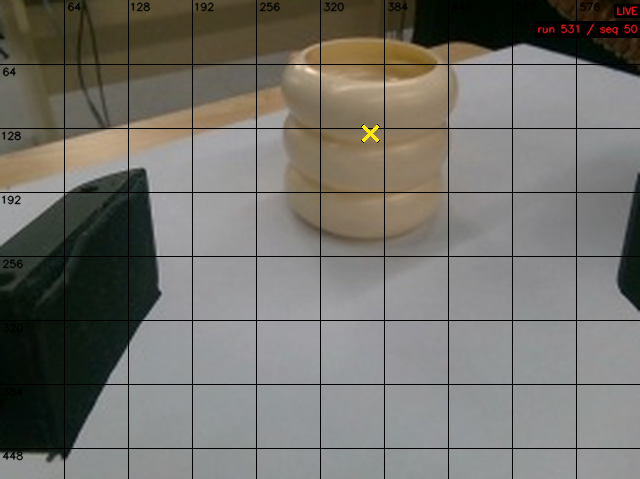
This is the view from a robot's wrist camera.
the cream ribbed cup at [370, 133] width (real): 9.6 cm.
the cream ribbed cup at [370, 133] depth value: 28.1 cm.
